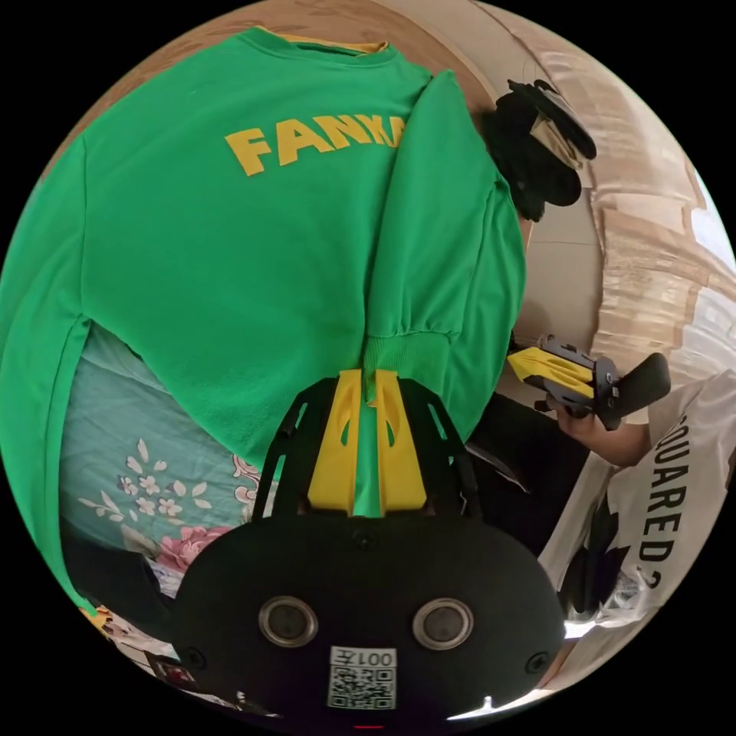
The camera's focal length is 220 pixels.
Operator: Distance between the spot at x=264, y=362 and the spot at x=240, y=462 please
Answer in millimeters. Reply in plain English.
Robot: I get 92 mm.
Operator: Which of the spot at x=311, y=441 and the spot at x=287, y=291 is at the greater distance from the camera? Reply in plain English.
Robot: The spot at x=287, y=291 is deeper.
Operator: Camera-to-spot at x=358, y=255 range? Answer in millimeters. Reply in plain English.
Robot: Somewhere near 164 mm.
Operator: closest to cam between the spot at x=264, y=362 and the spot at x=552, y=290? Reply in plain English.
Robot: The spot at x=264, y=362 is nearer.
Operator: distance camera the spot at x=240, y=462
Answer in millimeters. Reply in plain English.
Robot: Depth: 156 mm.
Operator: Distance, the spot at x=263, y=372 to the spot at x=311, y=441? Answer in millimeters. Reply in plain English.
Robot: 92 mm
